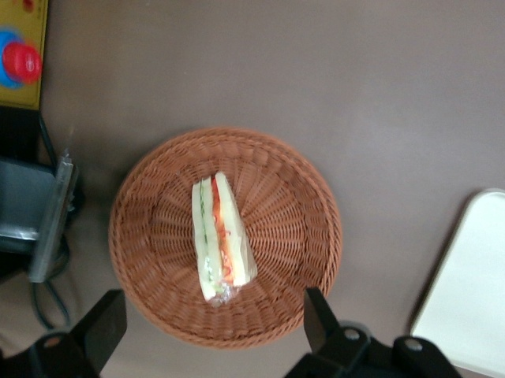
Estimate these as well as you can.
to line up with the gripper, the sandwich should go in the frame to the right.
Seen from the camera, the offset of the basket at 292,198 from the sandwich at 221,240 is 0.089m to the right, 0.046m up and 0.077m forward.
